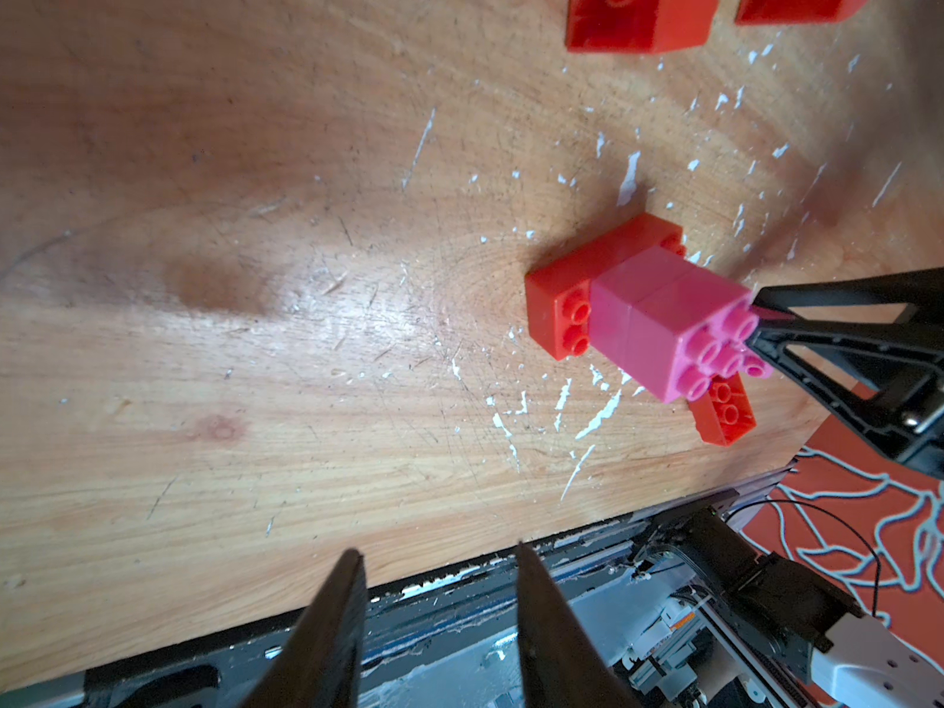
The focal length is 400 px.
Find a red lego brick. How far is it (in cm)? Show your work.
Pixel: (610, 25)
Endpoints: (567, 26), (710, 26)
Size in the image = 710 - 567 = 143 px
Real size ≈ 3.6 cm
Distance from the camera = focal length × real size / size in the image = 400 × 3.6 / 143 = 10.1 cm
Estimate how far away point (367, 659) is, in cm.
26.9
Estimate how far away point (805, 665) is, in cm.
37.4
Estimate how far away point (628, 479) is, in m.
0.32
